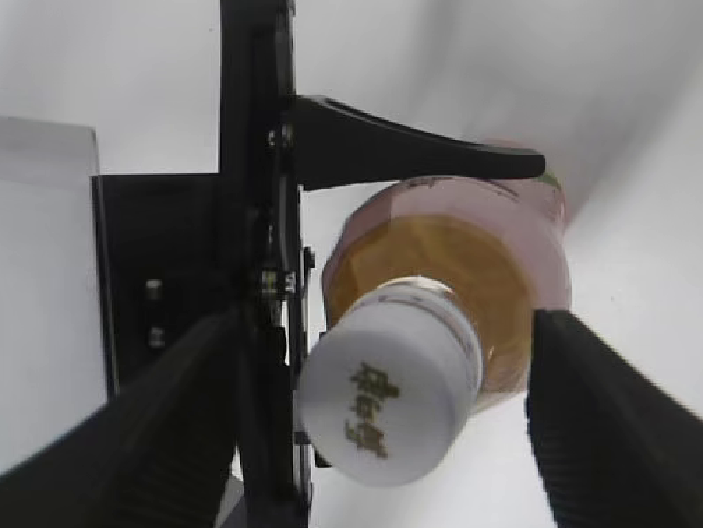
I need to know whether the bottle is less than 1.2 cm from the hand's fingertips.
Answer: no
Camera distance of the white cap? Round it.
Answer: 10 cm
